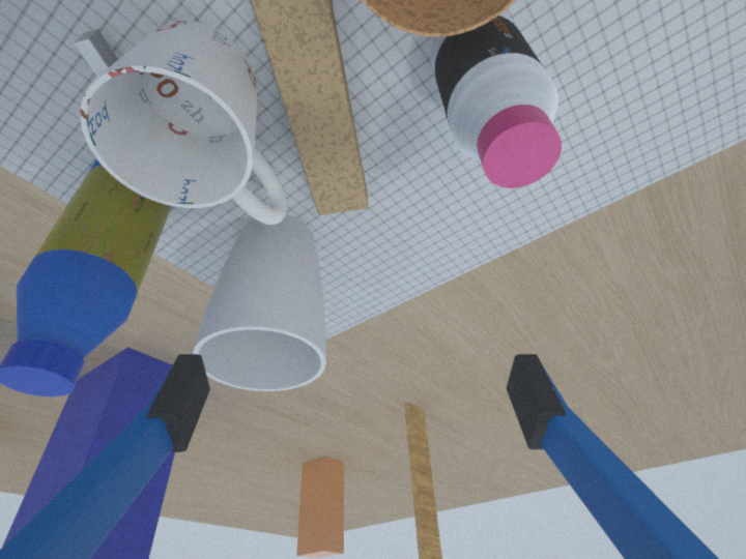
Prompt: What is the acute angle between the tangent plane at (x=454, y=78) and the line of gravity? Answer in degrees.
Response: Approximately 0°

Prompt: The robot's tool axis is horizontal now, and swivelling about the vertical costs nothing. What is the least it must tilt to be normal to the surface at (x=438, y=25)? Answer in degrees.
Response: Approximately 6°

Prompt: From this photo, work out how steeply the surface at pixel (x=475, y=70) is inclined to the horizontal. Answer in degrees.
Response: Approximately 89°

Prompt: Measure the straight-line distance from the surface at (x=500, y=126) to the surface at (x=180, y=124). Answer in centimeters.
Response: Approximately 18.2cm

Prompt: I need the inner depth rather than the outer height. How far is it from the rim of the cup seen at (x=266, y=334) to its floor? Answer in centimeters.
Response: Approximately 10.4cm

